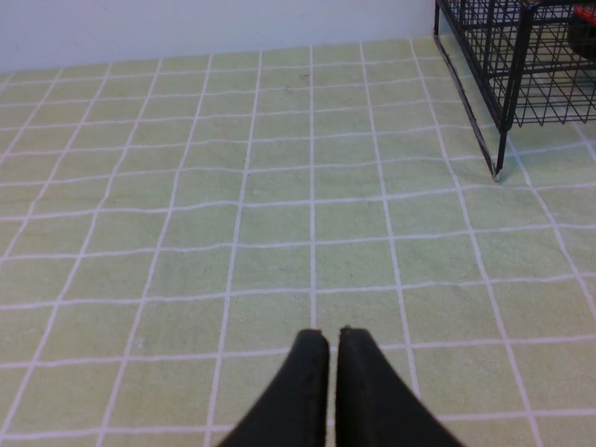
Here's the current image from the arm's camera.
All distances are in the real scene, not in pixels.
The straight-line distance between point (200, 144) and point (323, 313) is 19.5 centimeters.
Between point (508, 218) and point (241, 370), the lens is nearest to point (241, 370).
Point (153, 352) lies at roughly 28.5 centimeters from the camera.
Seen from the camera, point (112, 33) lies further off than point (323, 313) by about 24.3 centimeters.
distance from point (492, 294) to point (153, 352) is roughly 18.0 centimeters
Point (492, 294) lies at roughly 29.8 centimeters from the camera.
